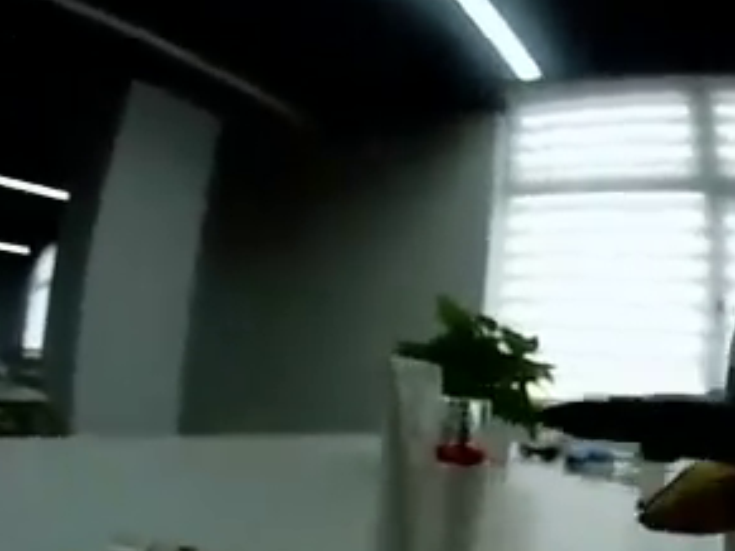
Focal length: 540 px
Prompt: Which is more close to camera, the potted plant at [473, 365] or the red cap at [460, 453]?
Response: The red cap.

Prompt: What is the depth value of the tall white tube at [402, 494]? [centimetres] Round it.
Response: 31 centimetres.

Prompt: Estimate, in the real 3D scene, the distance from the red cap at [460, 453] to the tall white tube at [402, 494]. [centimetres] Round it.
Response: 7 centimetres.

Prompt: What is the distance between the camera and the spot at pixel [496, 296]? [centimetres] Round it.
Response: 276 centimetres.

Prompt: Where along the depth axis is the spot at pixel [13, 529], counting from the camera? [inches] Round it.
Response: 15 inches.

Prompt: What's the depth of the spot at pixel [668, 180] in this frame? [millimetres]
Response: 2359 millimetres.

